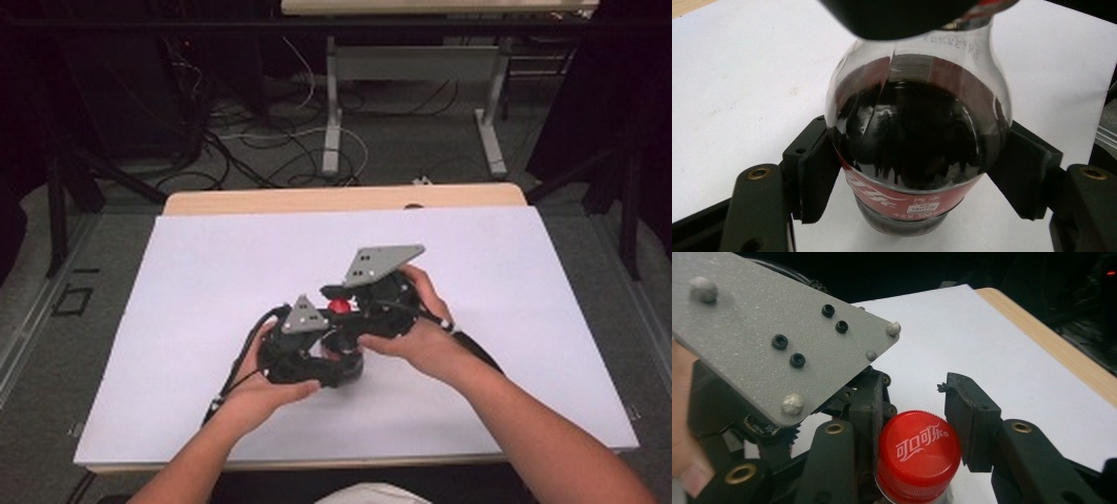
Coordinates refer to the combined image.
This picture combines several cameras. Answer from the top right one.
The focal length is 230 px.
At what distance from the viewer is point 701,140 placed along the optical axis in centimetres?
20.6

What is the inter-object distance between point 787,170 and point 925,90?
52 mm

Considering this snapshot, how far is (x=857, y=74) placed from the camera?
0.240 feet

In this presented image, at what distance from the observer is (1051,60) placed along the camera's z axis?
0.944 feet

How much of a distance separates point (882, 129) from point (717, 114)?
23.0 centimetres

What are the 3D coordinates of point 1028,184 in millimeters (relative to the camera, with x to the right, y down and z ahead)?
(48, 21, 81)

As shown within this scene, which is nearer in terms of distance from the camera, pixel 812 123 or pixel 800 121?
pixel 812 123

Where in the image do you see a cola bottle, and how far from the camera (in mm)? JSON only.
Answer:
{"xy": [916, 142], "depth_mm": 68}

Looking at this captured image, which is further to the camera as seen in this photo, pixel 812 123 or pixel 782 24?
pixel 782 24

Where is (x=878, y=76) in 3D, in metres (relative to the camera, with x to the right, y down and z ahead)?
(-0.005, -0.015, 0.069)

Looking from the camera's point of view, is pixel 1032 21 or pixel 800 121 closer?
pixel 800 121

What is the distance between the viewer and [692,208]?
17.5 cm

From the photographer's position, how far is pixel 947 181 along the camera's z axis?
0.072 metres

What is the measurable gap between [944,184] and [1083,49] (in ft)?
1.150

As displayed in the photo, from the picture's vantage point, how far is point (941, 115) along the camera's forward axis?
6.7cm

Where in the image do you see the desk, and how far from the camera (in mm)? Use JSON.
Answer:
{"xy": [739, 79], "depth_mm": 248}

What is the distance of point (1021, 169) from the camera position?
8.4cm

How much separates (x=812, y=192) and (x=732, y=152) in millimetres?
171

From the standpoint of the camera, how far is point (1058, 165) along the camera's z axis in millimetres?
76
